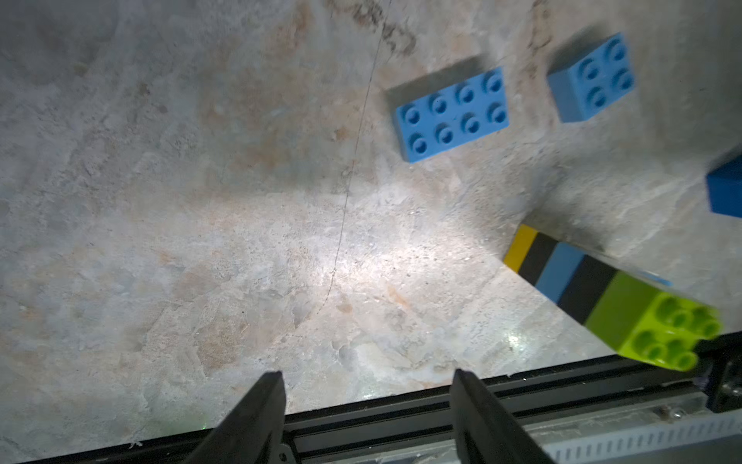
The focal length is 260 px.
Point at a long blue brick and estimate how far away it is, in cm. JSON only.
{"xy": [457, 115], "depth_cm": 15.3}
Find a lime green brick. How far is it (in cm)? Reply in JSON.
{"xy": [653, 324], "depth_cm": 12.3}
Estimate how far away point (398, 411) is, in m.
0.247
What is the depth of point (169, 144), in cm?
16.6
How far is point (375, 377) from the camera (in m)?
0.233
